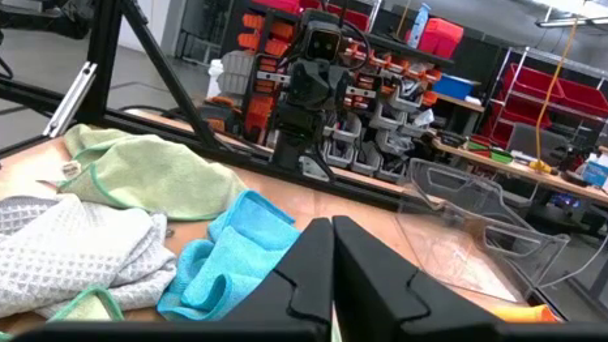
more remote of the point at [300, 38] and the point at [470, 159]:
the point at [470, 159]
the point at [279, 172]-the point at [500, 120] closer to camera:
the point at [279, 172]
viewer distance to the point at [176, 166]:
20.6 inches
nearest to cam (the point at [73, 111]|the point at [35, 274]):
the point at [35, 274]
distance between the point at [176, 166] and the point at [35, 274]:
9.6 inches
